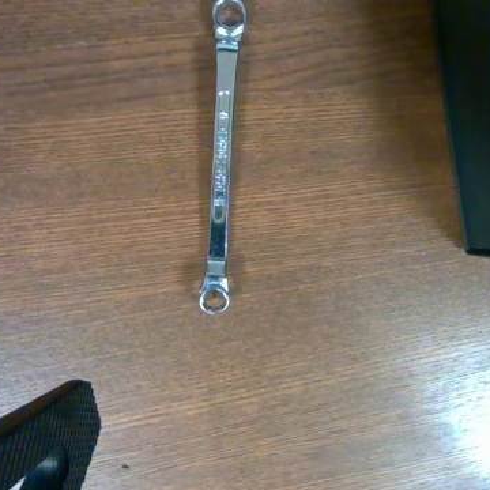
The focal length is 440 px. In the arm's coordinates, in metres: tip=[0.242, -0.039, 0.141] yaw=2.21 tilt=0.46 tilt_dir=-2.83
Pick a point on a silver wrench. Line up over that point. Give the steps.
Silver wrench: pixel (218, 297)
Where the gripper would land: (263, 298)
Error right in the image ≈ -0.025 m
Error up in the image ≈ 0.001 m
Image right, in the arm's axes = (cos(yaw), sin(yaw)) = (cos(2.21), sin(2.21)) = (-0.597, 0.803)
Image up, in the arm's axes = (-sin(yaw), cos(yaw)) = (-0.803, -0.597)
Move = error right × image right + error up × image up = -0.025 × (-0.597, 0.803) + 0.001 × (-0.803, -0.597) = (0.014, -0.021) m
Target = tip + move = (0.242, -0.039) + (0.014, -0.021) = (0.256, -0.060) m
Distance to move = √(0.014² + (-0.021)²) = 0.025 m
Lined up before the move (within 0.02 m)? 0.025 ≥ 0.02, so no
